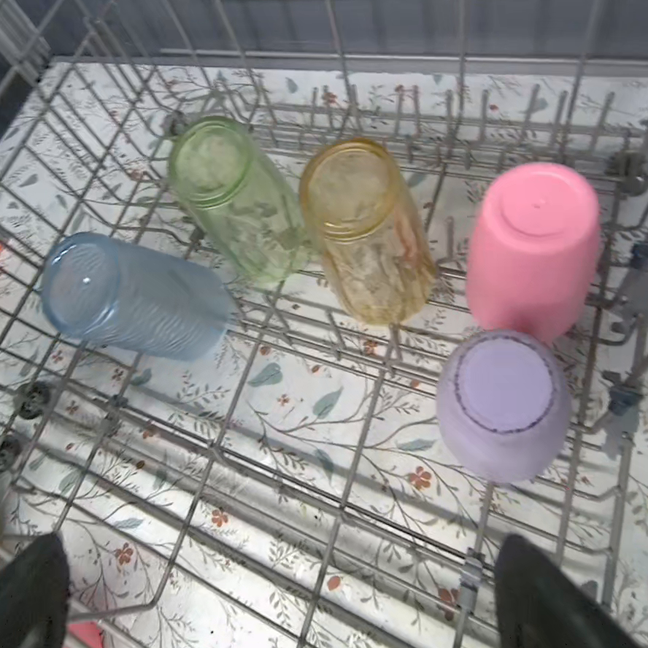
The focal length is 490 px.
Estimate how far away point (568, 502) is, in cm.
33.2
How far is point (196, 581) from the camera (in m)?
0.382
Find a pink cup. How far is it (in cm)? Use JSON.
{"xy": [533, 256], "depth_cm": 26.7}
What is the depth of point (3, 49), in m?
0.809
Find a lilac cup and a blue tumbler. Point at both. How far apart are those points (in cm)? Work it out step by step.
Lilac cup: at (503, 392), depth ≈ 23.8 cm
Blue tumbler: at (124, 295), depth ≈ 31.8 cm
Difference in the image plane ≈ 21.3 cm
Depth difference = 31.8 − 23.8 = 8.0 cm
Distance = √(difference in the image plane² + depth difference²) = √(21.3² + 8.0²) = 22.8 cm
